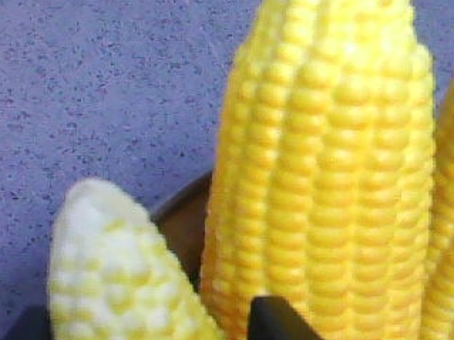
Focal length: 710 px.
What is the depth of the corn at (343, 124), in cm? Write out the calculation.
Actual span ≈ 4.0 cm
Opposite edges: (222, 111), (431, 135)
Span in the image = √((431 - 222)² + (135 - 111)²) = 210 px
Distance from the camera = focal length · actual span / span in the image = 710 · 4.0 / 210 = 13.5 cm
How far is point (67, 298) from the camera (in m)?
0.104
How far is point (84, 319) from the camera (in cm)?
10.2
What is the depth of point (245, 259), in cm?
14.3
